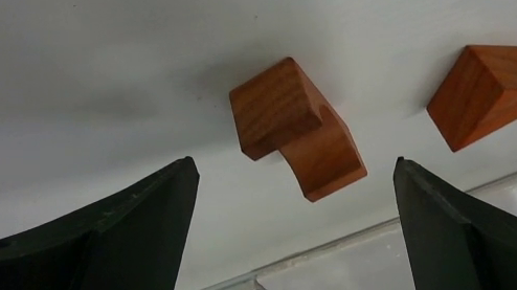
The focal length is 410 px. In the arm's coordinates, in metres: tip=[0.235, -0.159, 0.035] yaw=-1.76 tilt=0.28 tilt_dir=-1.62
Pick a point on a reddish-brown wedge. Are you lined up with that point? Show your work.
Reddish-brown wedge: pixel (496, 94)
Going straight down, the gripper lands at: (272, 100)
Offset right in the picture ≈ 0.089 m
Offset up in the picture ≈ 0.004 m
Picture right, in the arm's axes = (cos(yaw), sin(yaw)) = (cos(-1.76), sin(-1.76)) = (-0.188, -0.982)
Picture up, in the arm's axes = (-sin(yaw), cos(yaw)) = (0.982, -0.188)
Move = offset right · picture right + offset up · picture up = 0.089 · (-0.188, -0.982) + 0.004 · (0.982, -0.188) = (-0.013, -0.088) m
Goal = tip + move = (0.235, -0.159) + (-0.013, -0.088) = (0.222, -0.247) m
Distance to move = √((-0.013)² + (-0.088)²) = 0.089 m
Lined up (within 0.02 m)? 0.089 ≥ 0.02, so no
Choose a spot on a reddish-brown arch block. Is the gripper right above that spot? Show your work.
Reddish-brown arch block: pixel (295, 128)
Going straight down, the gripper lands at: (272, 100)
Offset right in the picture ≈ 0.002 m
Offset up in the picture ≈ 0.014 m, ignoring height (the point only appears below the landing spot because of the viewpoint)
Picture right, in the arm's axes = (cos(yaw), sin(yaw)) = (cos(-1.76), sin(-1.76)) = (-0.188, -0.982)
Picture up, in the arm's axes = (-sin(yaw), cos(yaw)) = (0.982, -0.188)
Move = offset right · picture right + offset up · picture up = 0.002 · (-0.188, -0.982) + 0.014 · (0.982, -0.188) = (0.013, -0.005) m
Goal = tip + move = (0.235, -0.159) + (0.013, -0.005) = (0.248, -0.164) m
Distance to move = √(0.013² + (-0.005)²) = 0.014 m
Lined up (within 0.02 m)? 0.014 < 0.02, so yes
